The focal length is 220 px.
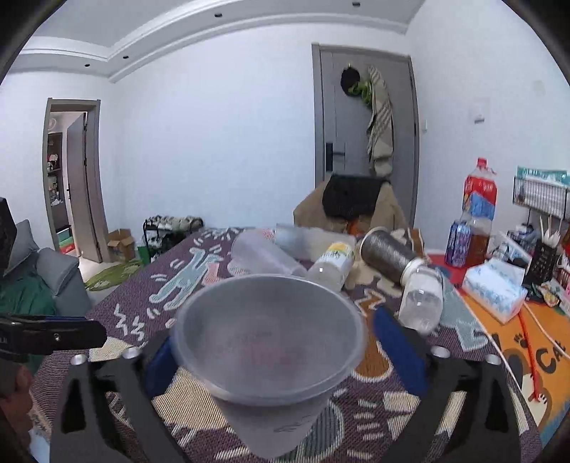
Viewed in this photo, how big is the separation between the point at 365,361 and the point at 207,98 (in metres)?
2.138

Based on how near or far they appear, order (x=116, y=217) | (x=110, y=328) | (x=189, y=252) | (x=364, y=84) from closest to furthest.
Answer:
(x=110, y=328)
(x=189, y=252)
(x=364, y=84)
(x=116, y=217)

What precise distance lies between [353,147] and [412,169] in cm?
55.6

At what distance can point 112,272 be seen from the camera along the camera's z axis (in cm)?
194.7

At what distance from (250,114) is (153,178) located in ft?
3.880

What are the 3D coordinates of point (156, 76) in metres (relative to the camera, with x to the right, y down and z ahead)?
(-1.359, -1.771, 1.492)

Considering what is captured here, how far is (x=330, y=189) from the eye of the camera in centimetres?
106.9

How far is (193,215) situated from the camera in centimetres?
197.7

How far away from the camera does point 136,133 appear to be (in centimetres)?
173.2

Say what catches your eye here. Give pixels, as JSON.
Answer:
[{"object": "cup", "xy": [270, 342]}]

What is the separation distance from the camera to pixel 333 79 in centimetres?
139.3

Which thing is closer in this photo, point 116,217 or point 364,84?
point 364,84

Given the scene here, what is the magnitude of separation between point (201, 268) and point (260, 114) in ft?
5.228

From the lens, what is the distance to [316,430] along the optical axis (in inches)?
5.85

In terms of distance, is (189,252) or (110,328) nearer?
(110,328)

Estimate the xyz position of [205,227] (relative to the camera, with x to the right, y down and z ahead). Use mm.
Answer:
(-762, -159, 2004)

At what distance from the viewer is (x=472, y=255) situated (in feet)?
1.384

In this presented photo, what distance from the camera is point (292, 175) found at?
5.728 ft
